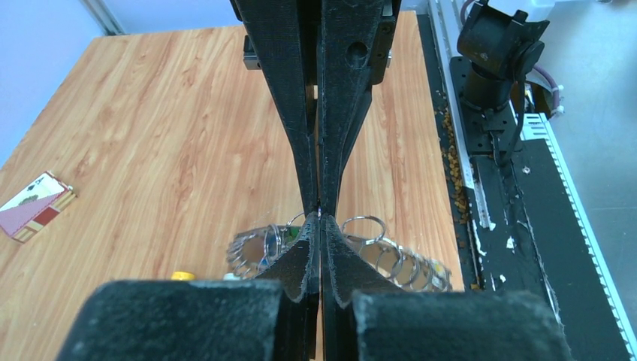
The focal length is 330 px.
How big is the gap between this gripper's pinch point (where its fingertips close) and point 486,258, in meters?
0.294

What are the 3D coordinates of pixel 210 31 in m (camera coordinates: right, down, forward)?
(-0.240, -0.320, 0.682)

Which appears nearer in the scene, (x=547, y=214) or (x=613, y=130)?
(x=547, y=214)

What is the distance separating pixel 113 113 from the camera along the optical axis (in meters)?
0.575

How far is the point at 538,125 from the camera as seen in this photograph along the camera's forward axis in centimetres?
45.4

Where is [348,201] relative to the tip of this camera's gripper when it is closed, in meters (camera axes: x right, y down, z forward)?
(0.034, 0.006, 0.278)

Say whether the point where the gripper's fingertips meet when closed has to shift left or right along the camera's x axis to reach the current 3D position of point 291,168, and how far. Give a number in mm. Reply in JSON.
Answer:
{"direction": "left", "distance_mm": 45}

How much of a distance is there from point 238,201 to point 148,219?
0.422 ft

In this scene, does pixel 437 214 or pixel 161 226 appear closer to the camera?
pixel 437 214

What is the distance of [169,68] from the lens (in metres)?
0.628

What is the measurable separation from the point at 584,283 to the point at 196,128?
21.94 inches

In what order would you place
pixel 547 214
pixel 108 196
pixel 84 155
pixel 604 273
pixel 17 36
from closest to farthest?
1. pixel 604 273
2. pixel 547 214
3. pixel 108 196
4. pixel 84 155
5. pixel 17 36

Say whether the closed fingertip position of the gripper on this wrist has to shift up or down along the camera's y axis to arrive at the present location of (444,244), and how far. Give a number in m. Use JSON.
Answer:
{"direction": "down", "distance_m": 0.054}

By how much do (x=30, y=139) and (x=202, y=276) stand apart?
1.471 ft

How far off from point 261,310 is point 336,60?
10.4 centimetres

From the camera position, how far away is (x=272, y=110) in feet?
1.751

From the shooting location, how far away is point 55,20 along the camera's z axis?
63.7cm

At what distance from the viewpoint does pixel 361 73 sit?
0.122m

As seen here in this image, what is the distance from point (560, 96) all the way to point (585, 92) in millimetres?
46

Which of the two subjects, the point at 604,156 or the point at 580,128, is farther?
the point at 580,128

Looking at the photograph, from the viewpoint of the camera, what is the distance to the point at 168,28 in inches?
29.94

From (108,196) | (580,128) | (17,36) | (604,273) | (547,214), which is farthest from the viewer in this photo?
(17,36)

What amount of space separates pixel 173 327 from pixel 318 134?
11.3 cm

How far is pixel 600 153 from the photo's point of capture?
0.419 metres

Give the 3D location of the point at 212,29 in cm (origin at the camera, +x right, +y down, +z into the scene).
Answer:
(-23.8, -32.7, 68.6)

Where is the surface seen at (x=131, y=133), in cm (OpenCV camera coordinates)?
(-32.6, -8.4, 54.4)

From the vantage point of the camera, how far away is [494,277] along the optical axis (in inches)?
13.98
